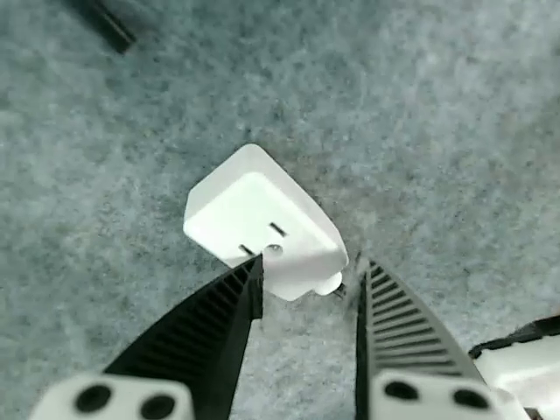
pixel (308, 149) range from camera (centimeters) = 11.5
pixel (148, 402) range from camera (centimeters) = 7.2
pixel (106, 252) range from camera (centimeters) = 12.4
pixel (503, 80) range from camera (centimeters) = 11.2
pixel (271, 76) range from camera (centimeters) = 10.1
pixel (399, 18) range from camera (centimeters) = 9.8
